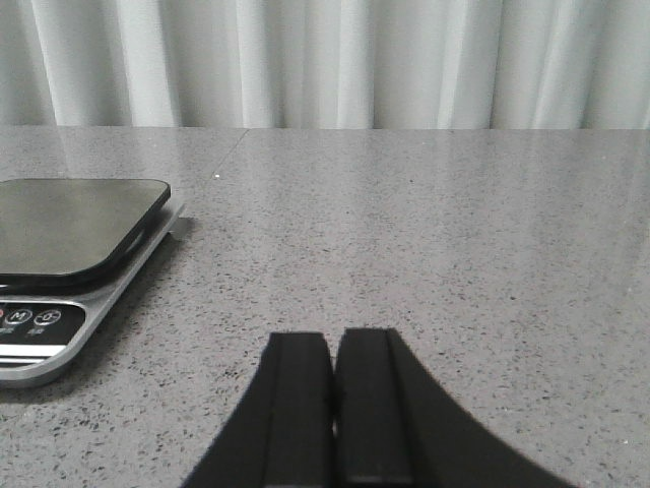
estimated depth of the spot at (590,15) (millimeters)	633
the spot at (197,276) depth (millimeters)	329
the spot at (117,242) z distance from camera (millimeters)	294
the spot at (51,86) or the spot at (557,408) in front	spot at (557,408)
sensor-to-spot at (178,38) distance (millimeters)	680
range to the spot at (631,42) (millimeters)	654
measured distance the spot at (178,38) to the spot at (557,408) (millimeters)	641
